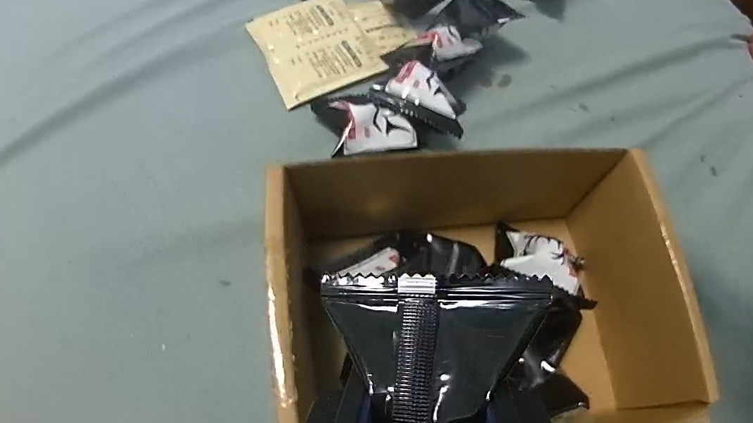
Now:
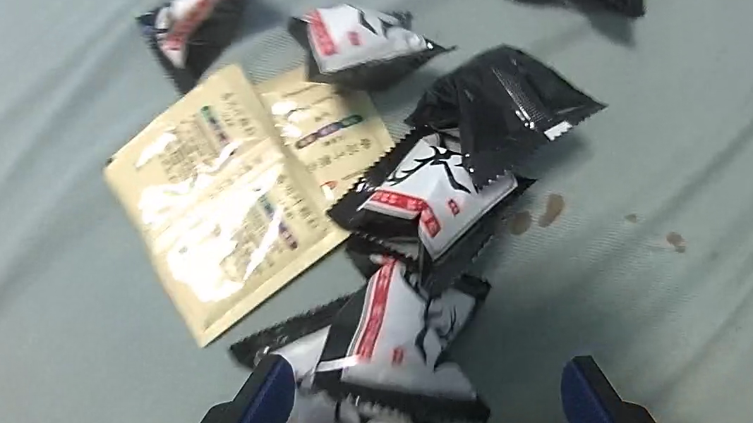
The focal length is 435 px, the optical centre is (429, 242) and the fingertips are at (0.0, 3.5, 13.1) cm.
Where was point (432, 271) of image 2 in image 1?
[436, 67]
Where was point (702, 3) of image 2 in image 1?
[616, 8]
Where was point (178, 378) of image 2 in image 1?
[269, 119]
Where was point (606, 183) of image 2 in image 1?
[538, 77]
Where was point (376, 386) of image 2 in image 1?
[401, 97]
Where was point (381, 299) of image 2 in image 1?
[409, 70]
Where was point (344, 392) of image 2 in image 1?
[382, 104]
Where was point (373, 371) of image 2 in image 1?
[402, 88]
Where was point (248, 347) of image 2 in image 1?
[324, 102]
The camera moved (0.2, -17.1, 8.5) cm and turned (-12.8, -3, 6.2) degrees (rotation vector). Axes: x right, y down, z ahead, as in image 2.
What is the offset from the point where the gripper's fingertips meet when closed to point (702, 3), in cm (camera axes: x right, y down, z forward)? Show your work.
Match in image 1: (616, 8)
Lens distortion: too large to triangulate
Estimated depth ≈ 19.6 cm
Right of the camera ≈ 16.7 cm
Down from the camera ≈ -14.6 cm
From the fingertips = (right, down, depth) − fingertips = (16.7, -14.6, 19.6) − (0.0, 3.5, 13.1) = (16.7, -18.1, 6.5) cm
Would closing now pinch that exact spot? no
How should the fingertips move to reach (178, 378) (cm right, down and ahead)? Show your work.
Match in image 1: (269, 119)
Lens distortion: too large to triangulate
Estimated depth ≈ 14.6 cm
Right of the camera ≈ -10.0 cm
Down from the camera ≈ 5.4 cm
From the fingertips = (right, down, depth) − fingertips = (-10.0, 5.4, 14.6) − (0.0, 3.5, 13.1) = (-10.0, 1.9, 1.5) cm
Would closing now pinch that exact spot? no
